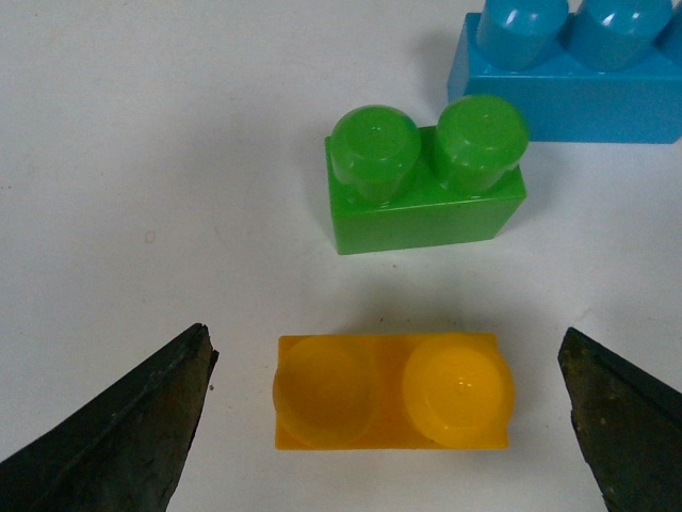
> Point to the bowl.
can't see any bowl
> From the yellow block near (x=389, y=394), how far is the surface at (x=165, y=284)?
about 105 mm
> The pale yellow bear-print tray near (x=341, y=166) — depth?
no pale yellow bear-print tray in view
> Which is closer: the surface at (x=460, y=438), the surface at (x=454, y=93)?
the surface at (x=460, y=438)
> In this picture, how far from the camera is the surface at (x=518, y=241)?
about 169 mm
